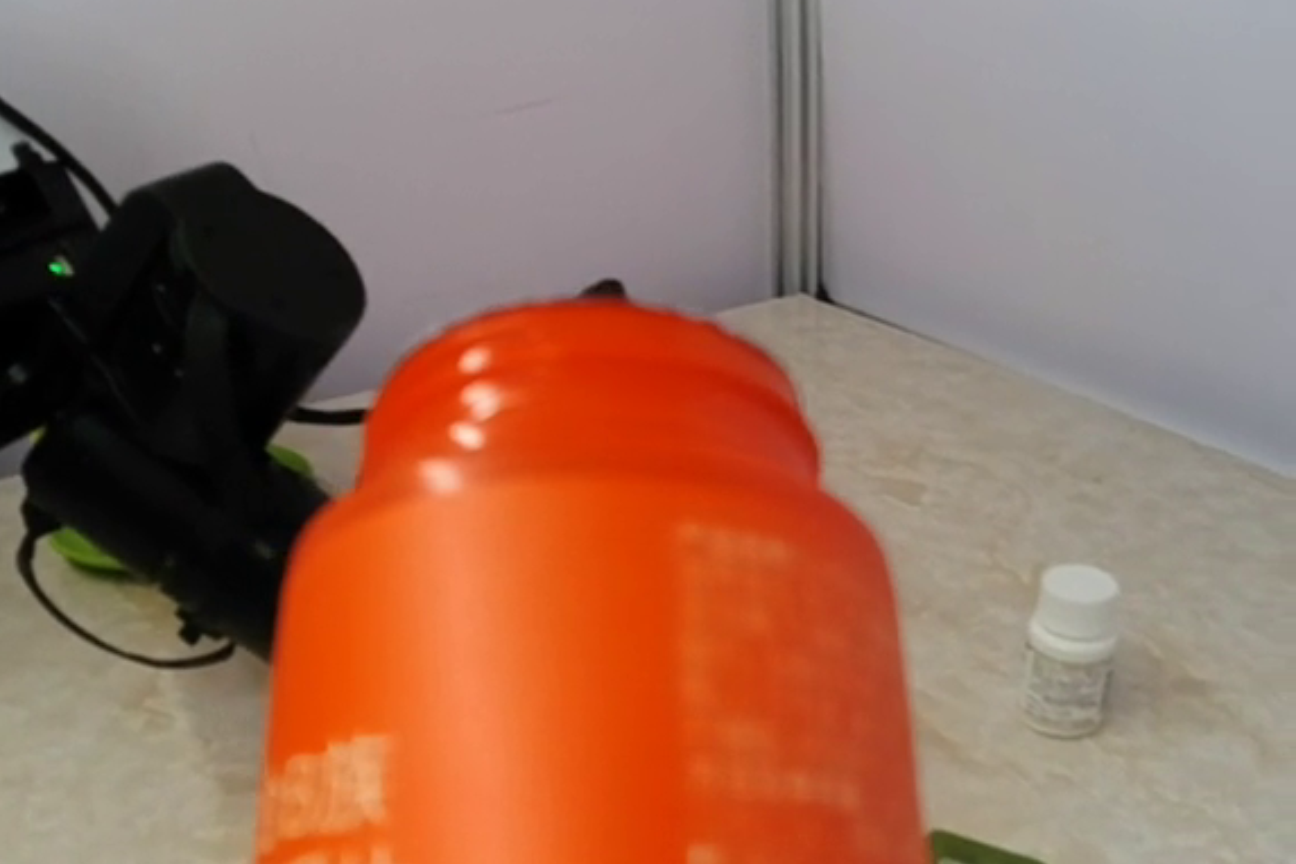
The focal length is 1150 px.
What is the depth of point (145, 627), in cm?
52.7
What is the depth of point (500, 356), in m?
0.09
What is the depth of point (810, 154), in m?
0.95
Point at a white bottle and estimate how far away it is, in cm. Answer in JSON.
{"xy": [1073, 632], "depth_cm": 38.9}
